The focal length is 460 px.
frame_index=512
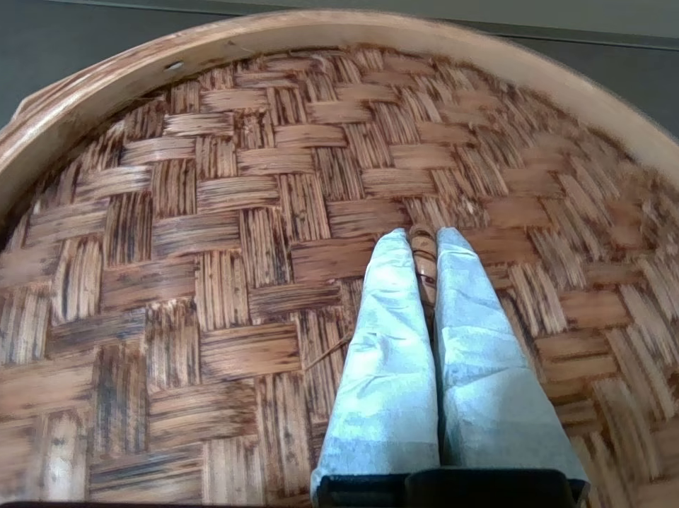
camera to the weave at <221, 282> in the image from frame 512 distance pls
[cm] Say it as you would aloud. fourteen centimetres
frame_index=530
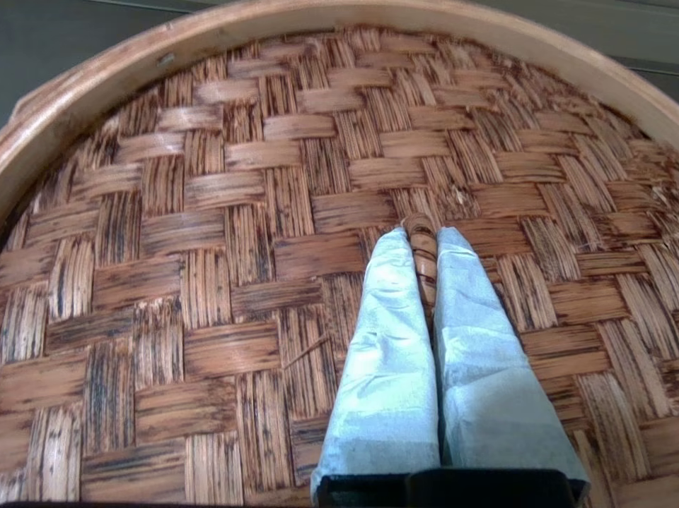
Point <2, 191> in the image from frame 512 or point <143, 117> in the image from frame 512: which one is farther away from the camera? point <143, 117> in the image from frame 512
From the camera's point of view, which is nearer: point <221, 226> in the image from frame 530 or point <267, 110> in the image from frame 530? point <221, 226> in the image from frame 530
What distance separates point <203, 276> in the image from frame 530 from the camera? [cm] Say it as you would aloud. fourteen centimetres
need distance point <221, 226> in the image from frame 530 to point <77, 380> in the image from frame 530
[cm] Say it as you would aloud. six centimetres
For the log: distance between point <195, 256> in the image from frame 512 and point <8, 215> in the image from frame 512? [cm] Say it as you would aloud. six centimetres
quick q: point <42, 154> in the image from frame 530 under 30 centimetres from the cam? yes
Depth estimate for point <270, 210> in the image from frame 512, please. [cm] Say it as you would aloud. fifteen centimetres
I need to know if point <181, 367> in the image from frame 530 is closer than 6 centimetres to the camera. no
